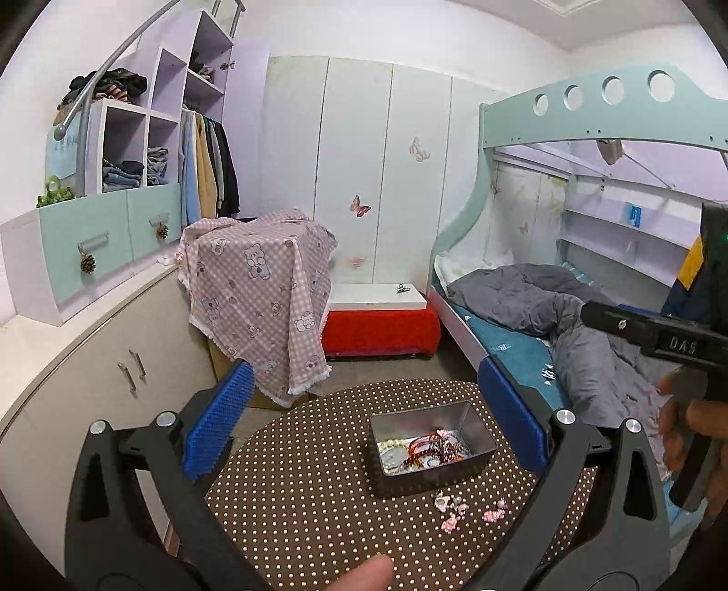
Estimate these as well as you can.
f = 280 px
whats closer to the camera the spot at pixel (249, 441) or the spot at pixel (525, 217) The spot at pixel (249, 441).
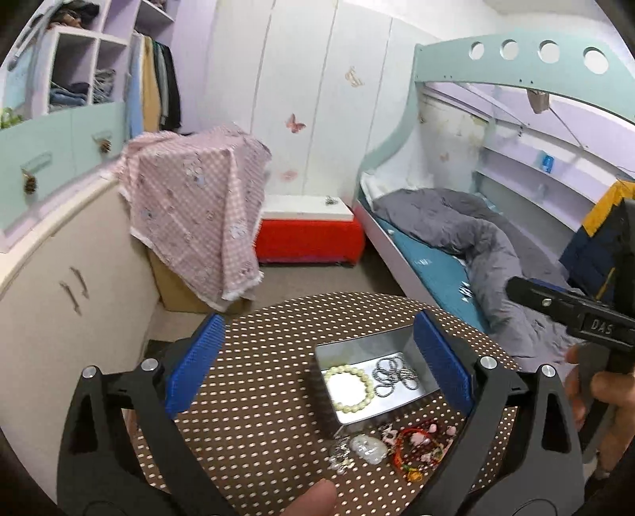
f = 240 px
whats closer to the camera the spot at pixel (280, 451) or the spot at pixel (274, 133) The spot at pixel (280, 451).
